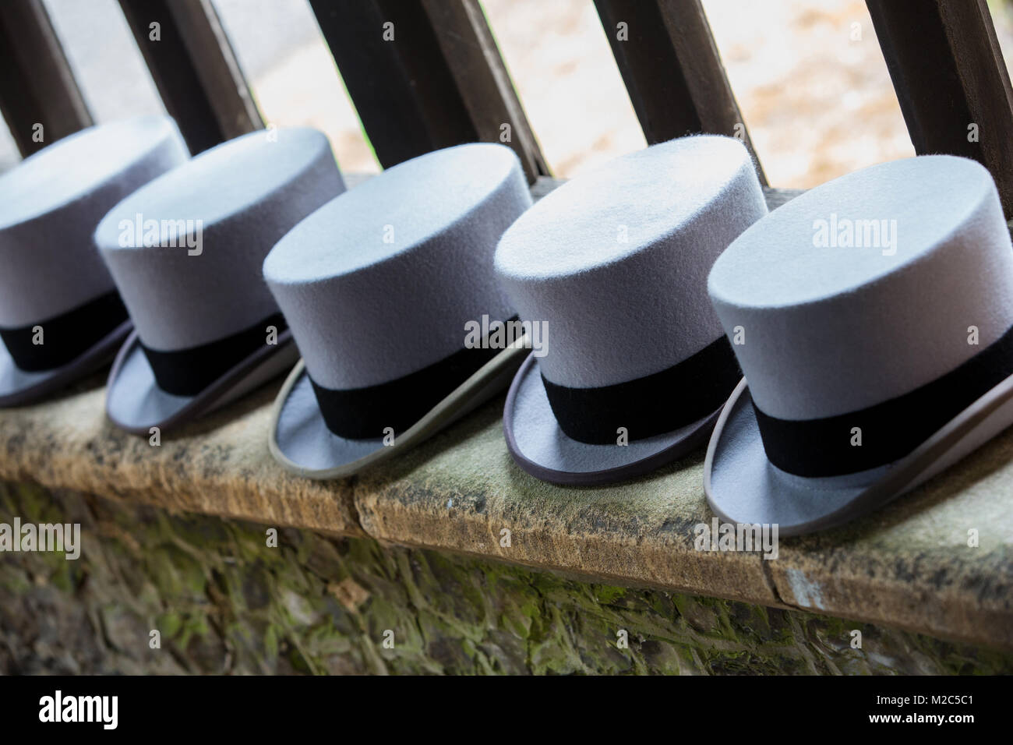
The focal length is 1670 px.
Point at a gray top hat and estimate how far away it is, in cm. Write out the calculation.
Location: (624, 309)
Opposite edges: (570, 482), (682, 139)
Apparent size = √((682 - 570)² + (482 - 139)²) = 361 px
True size ≈ 22.0 cm
Distance from the camera = focal length × true size / apparent size = 1670 × 22.0 / 361 = 101.8 cm
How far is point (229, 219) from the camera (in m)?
1.223
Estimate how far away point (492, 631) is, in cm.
122.7
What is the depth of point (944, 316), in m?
0.895
